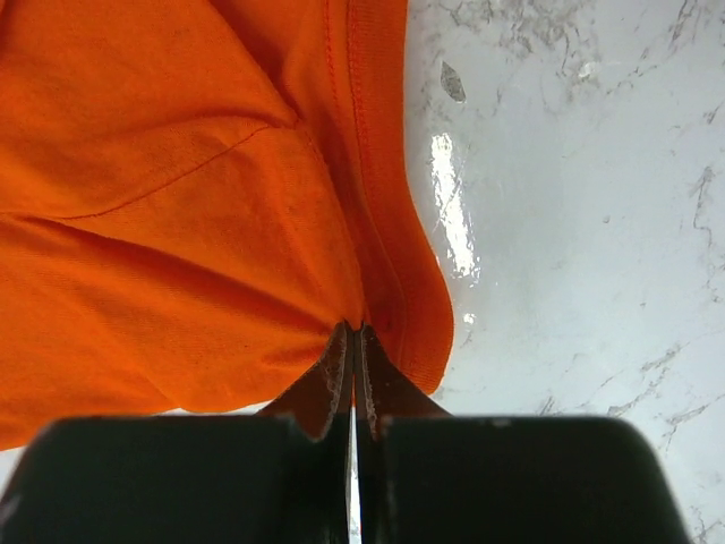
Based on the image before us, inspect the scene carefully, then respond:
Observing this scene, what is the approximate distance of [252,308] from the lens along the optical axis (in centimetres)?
16.2

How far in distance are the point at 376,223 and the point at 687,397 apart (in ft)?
0.503

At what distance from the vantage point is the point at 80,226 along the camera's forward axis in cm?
15.6

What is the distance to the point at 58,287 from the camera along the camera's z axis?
0.547 feet

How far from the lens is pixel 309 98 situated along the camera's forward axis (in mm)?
138

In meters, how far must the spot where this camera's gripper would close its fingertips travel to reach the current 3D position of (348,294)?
0.015

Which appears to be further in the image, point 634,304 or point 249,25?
point 634,304

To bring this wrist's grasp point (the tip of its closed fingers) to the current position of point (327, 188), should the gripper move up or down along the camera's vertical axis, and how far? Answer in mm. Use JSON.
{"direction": "up", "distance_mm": 49}

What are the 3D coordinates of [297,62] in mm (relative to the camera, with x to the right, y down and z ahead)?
(-19, -64, 134)

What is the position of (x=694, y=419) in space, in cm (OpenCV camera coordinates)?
(14.4, 6.3, 18.9)

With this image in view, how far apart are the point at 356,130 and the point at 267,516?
123 mm

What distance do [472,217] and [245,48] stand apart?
92 millimetres

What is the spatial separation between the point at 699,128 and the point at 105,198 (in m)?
0.198

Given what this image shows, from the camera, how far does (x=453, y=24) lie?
132mm

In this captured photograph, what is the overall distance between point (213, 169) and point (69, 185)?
0.163ft

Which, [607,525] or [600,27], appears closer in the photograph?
[607,525]

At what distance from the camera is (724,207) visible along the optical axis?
0.497 feet

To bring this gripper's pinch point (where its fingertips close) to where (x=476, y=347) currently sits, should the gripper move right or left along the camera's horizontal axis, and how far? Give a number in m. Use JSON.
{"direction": "right", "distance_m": 0.049}

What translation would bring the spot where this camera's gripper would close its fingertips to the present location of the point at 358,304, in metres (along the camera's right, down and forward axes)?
(0.001, -0.010, 0.006)

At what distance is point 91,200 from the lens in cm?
15.0

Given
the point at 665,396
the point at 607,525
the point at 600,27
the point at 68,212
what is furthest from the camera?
the point at 665,396

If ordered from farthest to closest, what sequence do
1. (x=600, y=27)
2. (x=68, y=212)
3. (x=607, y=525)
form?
(x=68, y=212) > (x=600, y=27) > (x=607, y=525)

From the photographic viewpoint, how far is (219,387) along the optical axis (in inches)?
7.07

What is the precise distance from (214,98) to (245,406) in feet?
0.397

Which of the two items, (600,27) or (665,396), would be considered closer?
(600,27)

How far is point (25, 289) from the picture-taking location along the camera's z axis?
170 mm

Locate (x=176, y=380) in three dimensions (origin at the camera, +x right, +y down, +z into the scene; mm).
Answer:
(-74, 43, 176)
